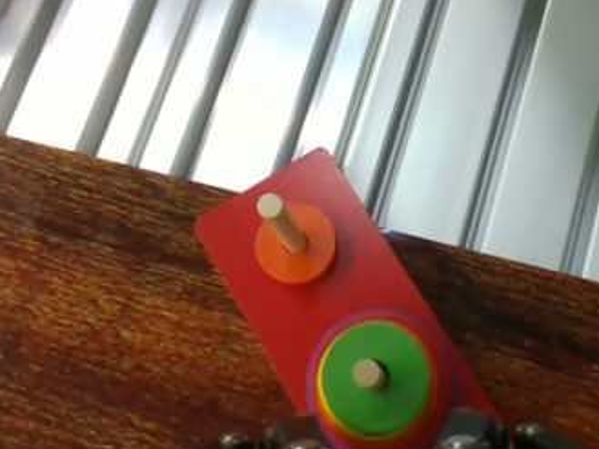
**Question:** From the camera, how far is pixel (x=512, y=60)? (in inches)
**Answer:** Depth: 12.9 inches.

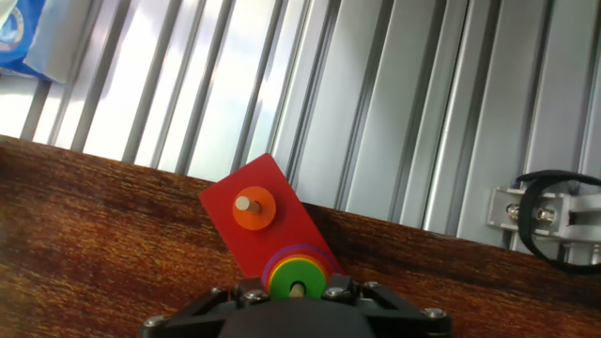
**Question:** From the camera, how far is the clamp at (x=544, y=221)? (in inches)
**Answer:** Depth: 10.9 inches.

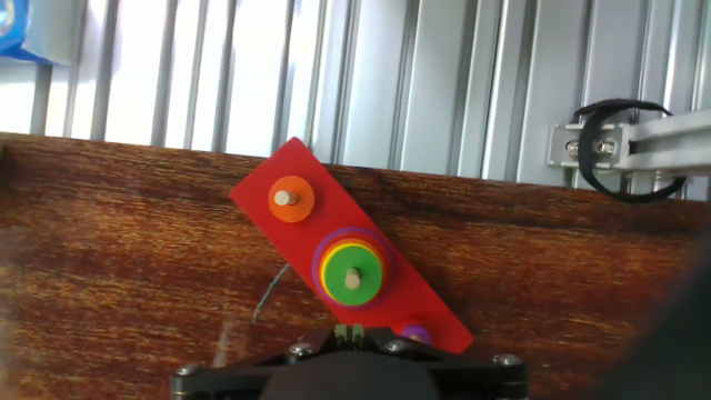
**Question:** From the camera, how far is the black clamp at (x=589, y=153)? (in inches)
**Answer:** Depth: 12.5 inches.

